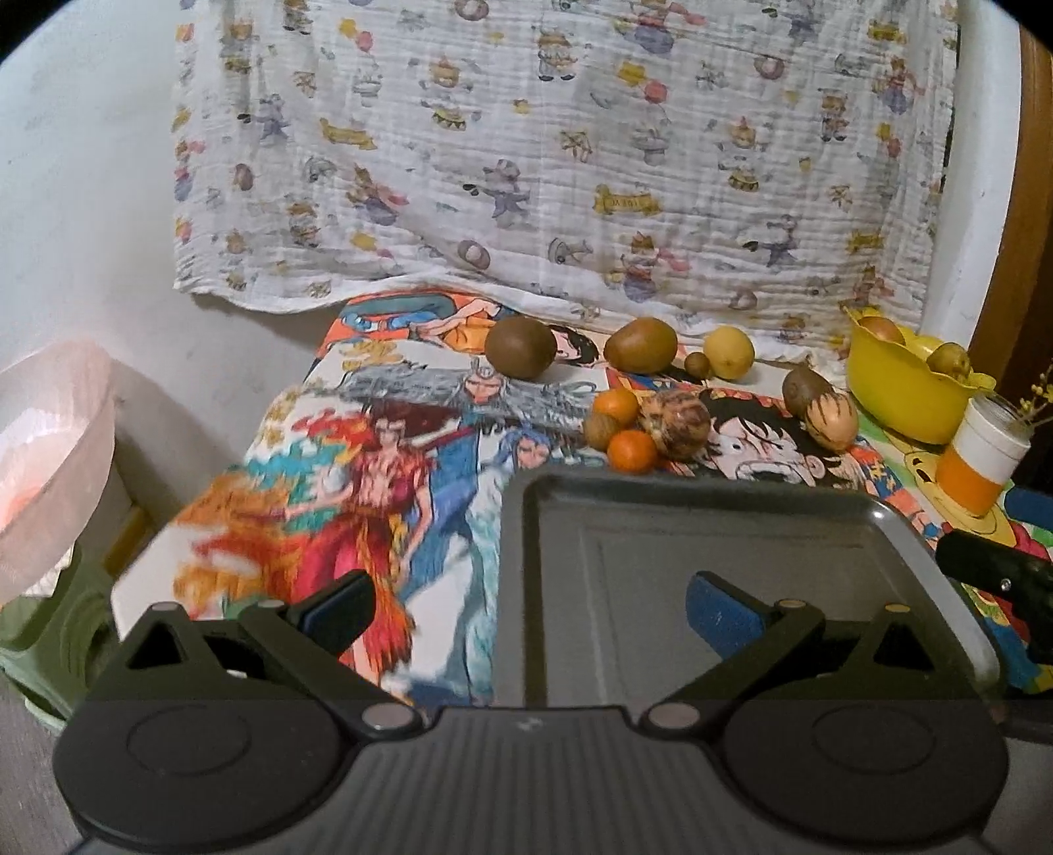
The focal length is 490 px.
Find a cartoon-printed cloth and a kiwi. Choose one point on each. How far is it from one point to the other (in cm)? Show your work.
Cartoon-printed cloth: at (696, 164), depth ~ 42.6 cm
Kiwi: at (520, 345), depth ~ 40.7 cm
Difference across the image ~ 28.1 cm
Depth difference = 42.6 - 40.7 = 1.9 cm
Distance = sqrt(difference across the image**2 + depth difference**2) = sqrt(28.1**2 + 1.9**2) = 28.2 cm
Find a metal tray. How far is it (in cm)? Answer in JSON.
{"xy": [601, 553], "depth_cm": 26.2}
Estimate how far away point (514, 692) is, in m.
0.169
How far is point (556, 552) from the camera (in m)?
0.259
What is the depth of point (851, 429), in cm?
37.1
